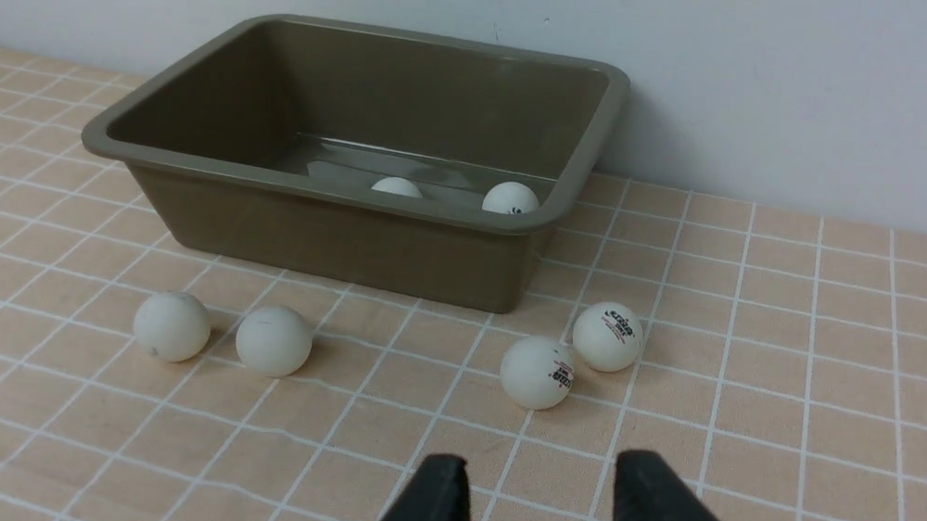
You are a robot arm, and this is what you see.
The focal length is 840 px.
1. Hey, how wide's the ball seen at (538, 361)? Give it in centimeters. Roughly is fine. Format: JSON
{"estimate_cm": 4}
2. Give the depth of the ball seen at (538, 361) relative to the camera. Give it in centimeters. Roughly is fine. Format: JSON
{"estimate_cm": 45}
